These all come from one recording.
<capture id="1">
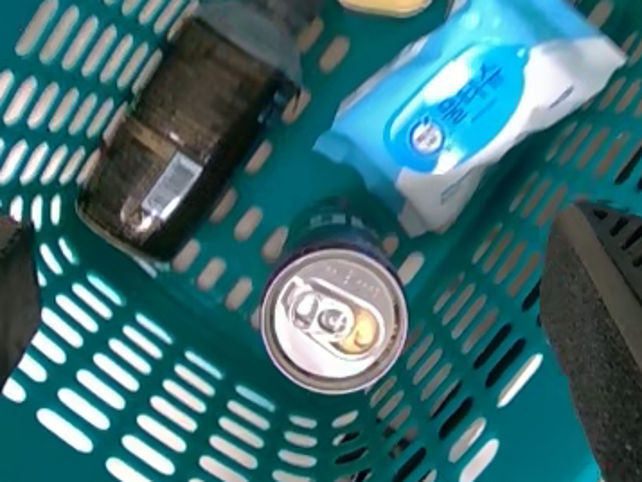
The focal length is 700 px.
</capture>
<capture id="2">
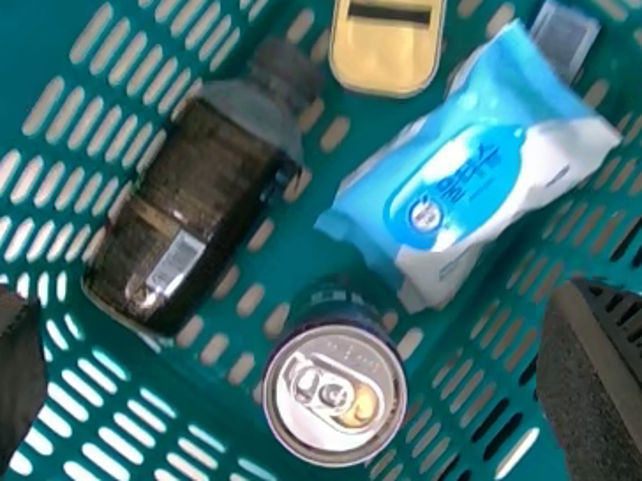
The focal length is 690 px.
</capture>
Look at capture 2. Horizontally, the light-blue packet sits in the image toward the right.
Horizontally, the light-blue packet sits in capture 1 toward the right.
